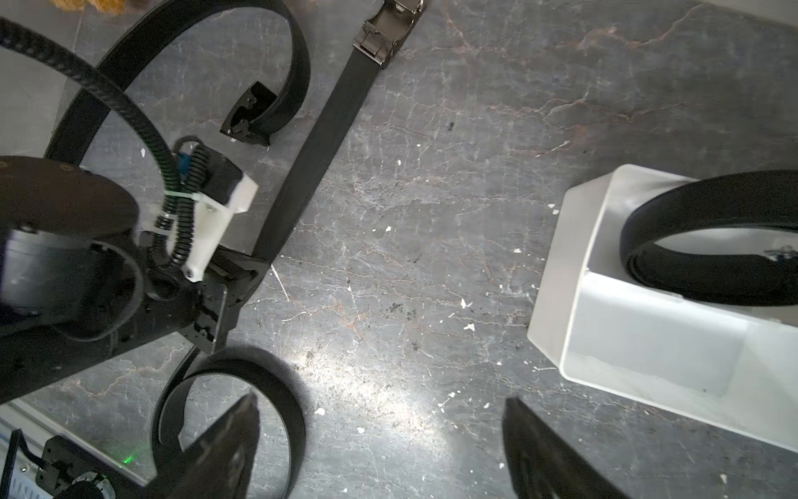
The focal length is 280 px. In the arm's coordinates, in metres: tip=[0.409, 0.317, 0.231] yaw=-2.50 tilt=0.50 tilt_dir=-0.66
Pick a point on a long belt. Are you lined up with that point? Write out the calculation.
Long belt: at (328, 129)
Spot straight below the gripper: (417, 302)
Offset right in the image: about -0.100 m
Offset up in the image: about 0.179 m
Image right, in the arm's axes = (cos(yaw), sin(yaw)) = (cos(-2.50), sin(-2.50)) = (-0.801, -0.598)
Image up, in the arm's axes = (-sin(yaw), cos(yaw)) = (0.598, -0.801)
Move = offset right * image right + offset up * image up = -0.100 * (-0.801, -0.598) + 0.179 * (0.598, -0.801) = (0.187, -0.084) m
Goal = tip + move = (0.409, 0.317) + (0.187, -0.084) = (0.596, 0.233) m
Length of the move = sqrt(0.187^2 + (-0.084)^2) = 0.205 m
Lined up (within 0.02 m)? 0.205 >= 0.02, so no
